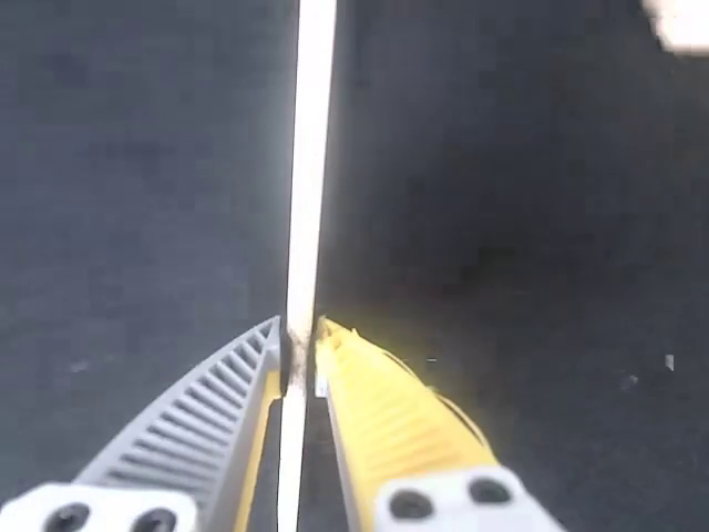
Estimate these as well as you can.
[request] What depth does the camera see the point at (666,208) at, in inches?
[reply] 5.6 in
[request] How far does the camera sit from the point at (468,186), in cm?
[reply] 14.0 cm
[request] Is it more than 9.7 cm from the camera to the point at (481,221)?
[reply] yes
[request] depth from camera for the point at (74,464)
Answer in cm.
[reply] 16.8 cm
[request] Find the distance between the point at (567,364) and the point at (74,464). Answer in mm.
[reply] 164 mm
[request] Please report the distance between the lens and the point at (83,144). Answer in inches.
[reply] 5.4 in
